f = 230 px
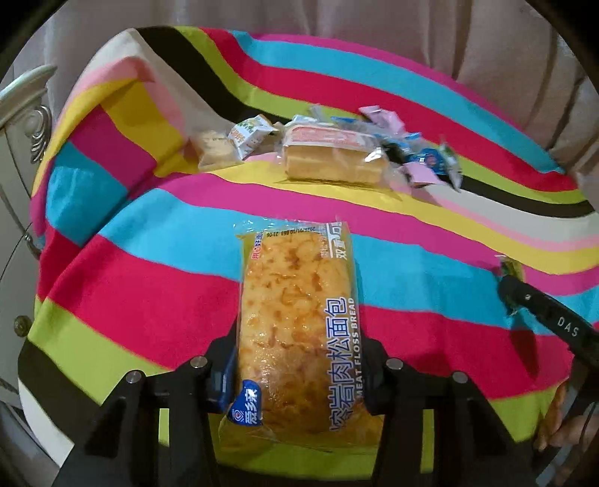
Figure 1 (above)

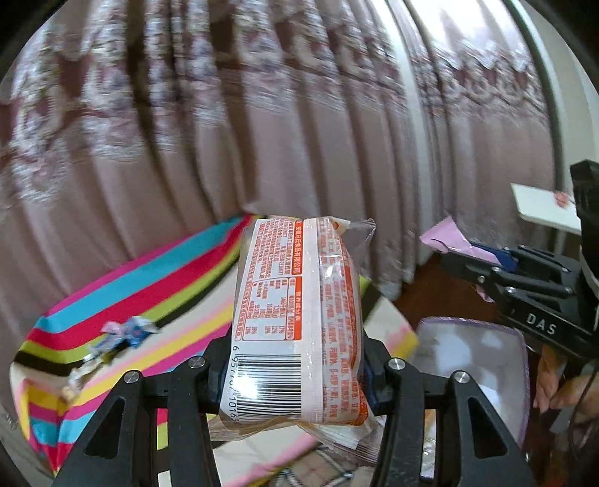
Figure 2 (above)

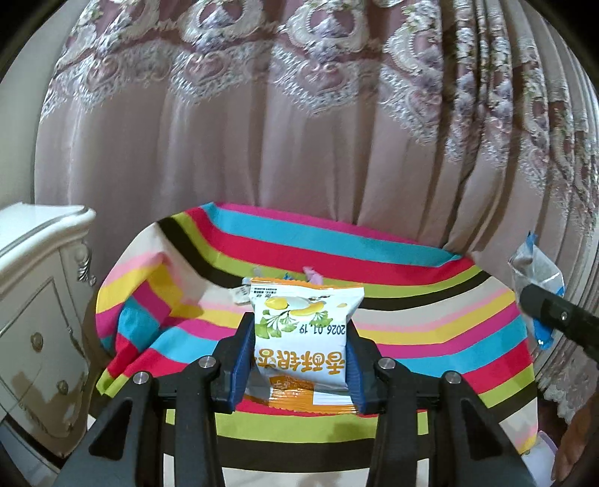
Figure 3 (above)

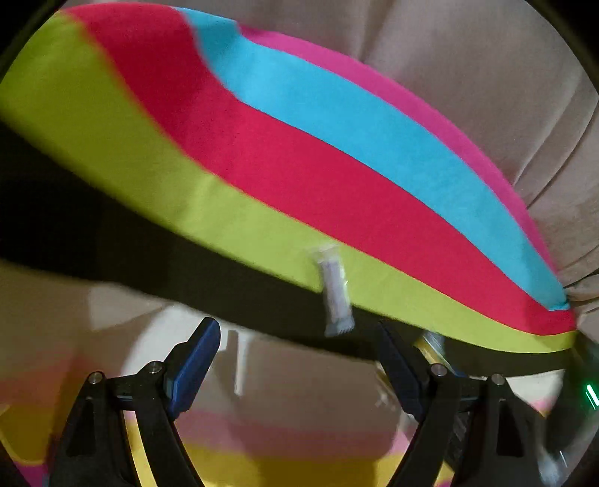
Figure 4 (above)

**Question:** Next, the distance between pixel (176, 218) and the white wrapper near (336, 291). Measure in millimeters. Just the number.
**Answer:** 108

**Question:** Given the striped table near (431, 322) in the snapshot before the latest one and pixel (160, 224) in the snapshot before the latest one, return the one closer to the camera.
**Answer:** pixel (160, 224) in the snapshot before the latest one

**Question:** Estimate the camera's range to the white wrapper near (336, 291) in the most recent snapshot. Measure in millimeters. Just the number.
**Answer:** 145

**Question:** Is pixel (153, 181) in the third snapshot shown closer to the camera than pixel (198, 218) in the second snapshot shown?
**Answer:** yes

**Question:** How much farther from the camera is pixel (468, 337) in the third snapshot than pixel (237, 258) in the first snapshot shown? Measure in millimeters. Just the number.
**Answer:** 249

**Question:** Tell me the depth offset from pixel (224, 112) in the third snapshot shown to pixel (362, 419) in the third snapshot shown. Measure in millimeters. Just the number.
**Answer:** -221

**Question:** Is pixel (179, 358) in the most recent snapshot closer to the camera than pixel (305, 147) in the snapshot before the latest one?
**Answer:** yes

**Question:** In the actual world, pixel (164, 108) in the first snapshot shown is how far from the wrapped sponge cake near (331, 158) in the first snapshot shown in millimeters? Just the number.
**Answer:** 176

